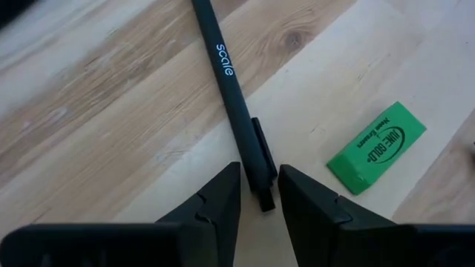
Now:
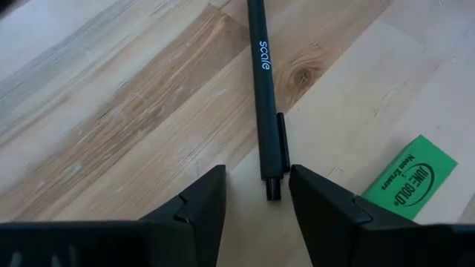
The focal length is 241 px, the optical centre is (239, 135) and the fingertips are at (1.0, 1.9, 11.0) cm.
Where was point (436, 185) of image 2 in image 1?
[406, 147]
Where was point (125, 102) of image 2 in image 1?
[114, 51]
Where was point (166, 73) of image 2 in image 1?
[158, 25]
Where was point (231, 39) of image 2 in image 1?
out of view
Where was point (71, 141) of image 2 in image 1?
[57, 85]
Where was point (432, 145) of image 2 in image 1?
[406, 111]
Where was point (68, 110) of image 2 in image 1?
[54, 54]
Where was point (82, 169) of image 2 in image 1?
[69, 113]
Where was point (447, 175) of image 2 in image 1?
[416, 138]
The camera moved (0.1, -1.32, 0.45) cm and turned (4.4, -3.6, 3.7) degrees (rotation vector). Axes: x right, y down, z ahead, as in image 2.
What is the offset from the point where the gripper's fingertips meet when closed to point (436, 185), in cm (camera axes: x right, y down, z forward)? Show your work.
Match in image 1: (406, 147)
Lens distortion: small
Without the rotation = (406, 147) rotated by (-4.4, 3.6, -3.7) degrees = (432, 155)
Parallax in y = 155 - 185 = -30 px
Pixels from centre = 155 - 135 = 20 px
Depth = (focal length * move down - pixels from centre * move ahead) / parallax = (241 * (-1.32) - 20 * 0.45) / (-30) = (-318.12 - 9) / (-30) = -327.12 / (-30) = 10.9 cm
Right of the camera: about 9.1 cm
Down from the camera: about 2.3 cm
Offset = (right, down, depth) - fingertips = (9.1, 2.3, 10.9) - (1.0, 1.9, 11.0) = (8.1, 0.4, -0.1) cm
Between the fingers? no
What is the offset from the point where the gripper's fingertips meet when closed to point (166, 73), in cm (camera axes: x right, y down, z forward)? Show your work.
Match in image 1: (158, 25)
Lens distortion: small
Without the rotation = (158, 25) rotated by (-4.4, 3.6, -3.7) degrees = (171, 53)
Parallax in y = 53 - 73 = -20 px
Pixels from centre = 53 - 135 = -82 px
Depth = (focal length * move down - pixels from centre * move ahead) / parallax = (241 * (-1.32) - (-82) * 0.45) / (-20) = (-318.12 - (-36.9)) / (-20) = -281.22 / (-20) = 14.1 cm
Right of the camera = (x - centre x) * depth / focal length = (166 - 239) * 14.1 / 241 = -4.3 cm
Down from the camera = (y - centre y) * depth / focal length = (73 - 135) * 14.1 / 241 = -3.6 cm
Offset = (right, down, depth) - fingertips = (-4.3, -3.6, 14.1) - (1.0, 1.9, 11.0) = (-5.3, -5.5, 3.1) cm
Between the fingers? no
